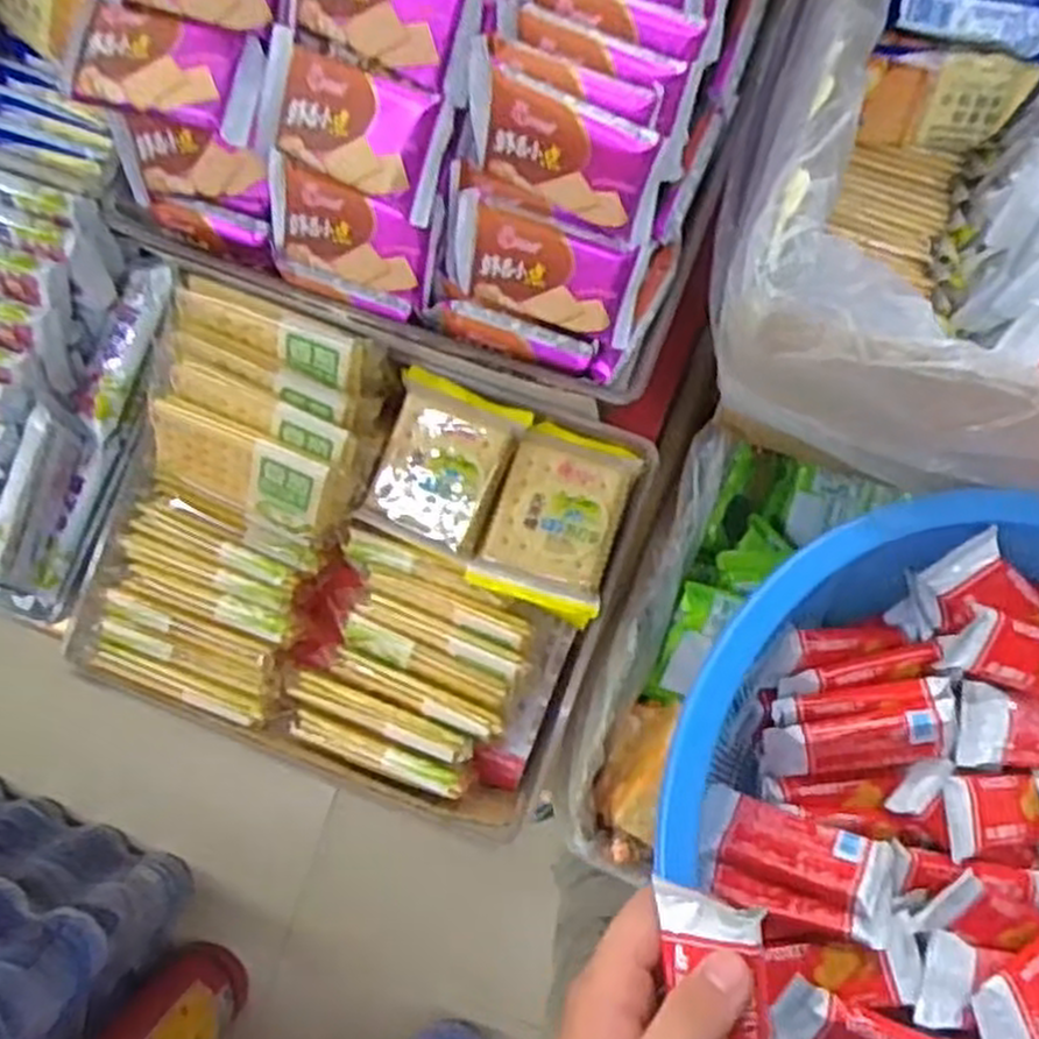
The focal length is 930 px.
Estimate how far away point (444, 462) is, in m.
0.529
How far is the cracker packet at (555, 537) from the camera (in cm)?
53.5
